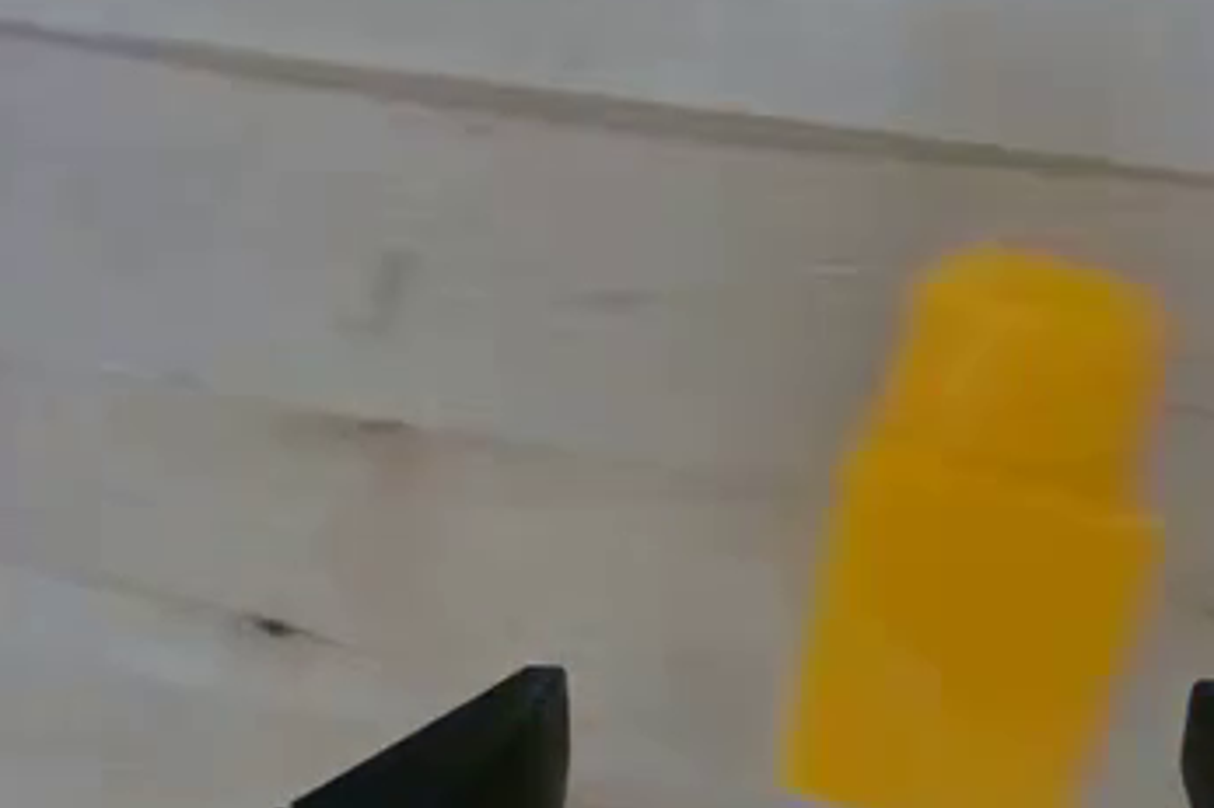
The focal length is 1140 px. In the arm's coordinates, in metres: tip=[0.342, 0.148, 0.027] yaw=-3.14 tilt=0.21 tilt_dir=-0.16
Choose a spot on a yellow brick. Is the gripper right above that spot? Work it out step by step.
Yellow brick: pixel (984, 550)
Going straight down, the gripper lands at: (892, 690)
Error right in the picture ≈ 0.008 m
Error up in the picture ≈ 0.016 m
Picture right, in the arm's axes = (cos(yaw), sin(yaw)) = (cos(-3.14), sin(-3.14)) = (-1.000, -0.002)
Picture up, in the arm's axes = (-sin(yaw), cos(yaw)) = (0.002, -1.000)
Move = error right * picture right + error up * picture up = 0.008 * (-1.000, -0.002) + 0.016 * (0.002, -1.000) = (-0.008, -0.016) m
Goal = tip + move = (0.342, 0.148) + (-0.008, -0.016) = (0.334, 0.132) m
Length of the move = sqrt((-0.008)^2 + (-0.016)^2) = 0.018 m
Lined up (within 0.02 m)? 0.018 < 0.02, so yes
